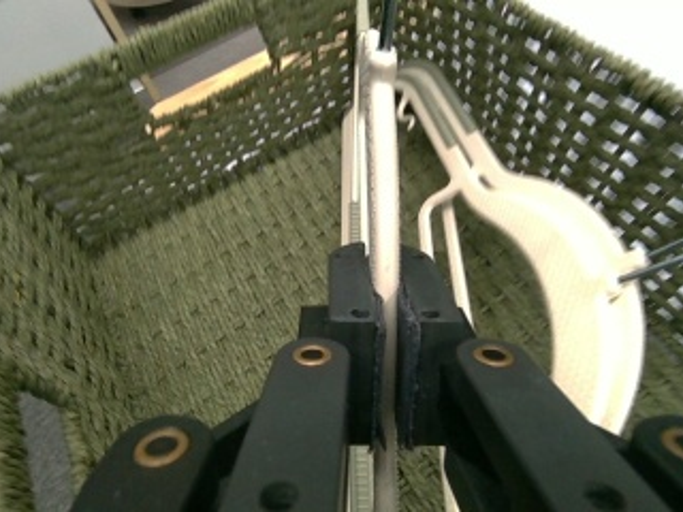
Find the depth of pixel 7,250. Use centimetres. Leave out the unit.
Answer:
19.6
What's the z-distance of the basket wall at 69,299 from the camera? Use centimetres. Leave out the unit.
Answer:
23.7
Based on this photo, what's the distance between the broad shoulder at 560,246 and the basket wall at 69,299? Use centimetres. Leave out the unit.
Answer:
23.3
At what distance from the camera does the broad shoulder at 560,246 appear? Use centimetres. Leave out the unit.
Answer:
17.2
